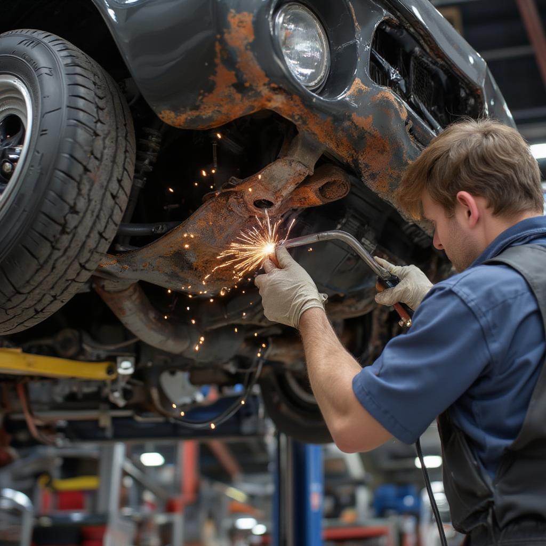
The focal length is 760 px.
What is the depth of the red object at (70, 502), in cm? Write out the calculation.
Edge pixels: (56, 500), (85, 500)
Physical size ≈ 28.5 cm
Apparent size = 85 − 56 = 29 px
Distance = focal length × physical size / apparent size = 760 × 28.5 / 29 = 746.9 cm
